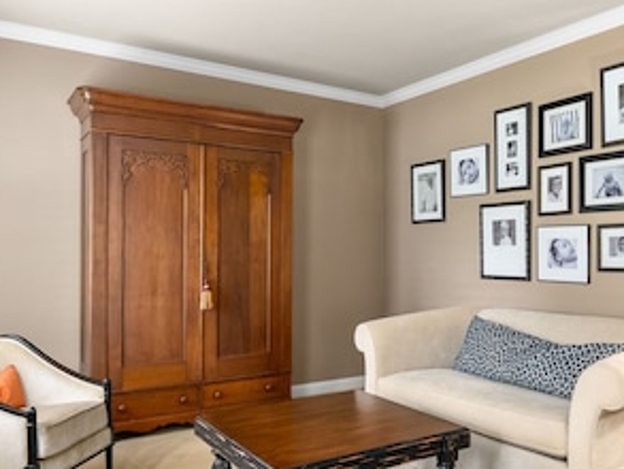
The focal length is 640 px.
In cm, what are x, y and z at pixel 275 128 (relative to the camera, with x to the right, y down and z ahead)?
(-22, -74, 458)

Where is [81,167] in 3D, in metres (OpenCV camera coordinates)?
(-1.44, -0.43, 4.40)

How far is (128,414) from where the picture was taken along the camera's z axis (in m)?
4.10

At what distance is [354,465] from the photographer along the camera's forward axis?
7.73ft

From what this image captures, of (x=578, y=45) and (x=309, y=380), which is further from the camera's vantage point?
(x=309, y=380)

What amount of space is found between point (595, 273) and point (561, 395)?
916 mm

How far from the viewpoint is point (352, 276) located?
5415 millimetres

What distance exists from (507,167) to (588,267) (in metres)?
0.95

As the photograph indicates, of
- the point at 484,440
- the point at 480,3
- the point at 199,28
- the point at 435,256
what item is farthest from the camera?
the point at 435,256

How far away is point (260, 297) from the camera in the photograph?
453cm

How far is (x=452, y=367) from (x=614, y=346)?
3.97 feet

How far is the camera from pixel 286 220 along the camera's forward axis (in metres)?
4.62

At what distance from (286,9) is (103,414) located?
7.85 feet

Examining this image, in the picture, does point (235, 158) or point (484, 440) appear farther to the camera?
point (235, 158)

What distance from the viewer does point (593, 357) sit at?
295 cm

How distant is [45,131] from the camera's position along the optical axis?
4356 mm

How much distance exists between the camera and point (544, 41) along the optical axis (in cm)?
391

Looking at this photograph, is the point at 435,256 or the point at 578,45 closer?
the point at 578,45

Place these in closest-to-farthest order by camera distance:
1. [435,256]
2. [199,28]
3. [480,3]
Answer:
[480,3], [199,28], [435,256]

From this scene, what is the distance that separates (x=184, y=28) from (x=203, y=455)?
8.46ft

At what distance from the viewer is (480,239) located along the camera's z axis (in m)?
4.47

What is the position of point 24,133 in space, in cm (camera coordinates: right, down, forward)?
(-175, -63, 431)

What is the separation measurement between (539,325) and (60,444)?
2573 millimetres
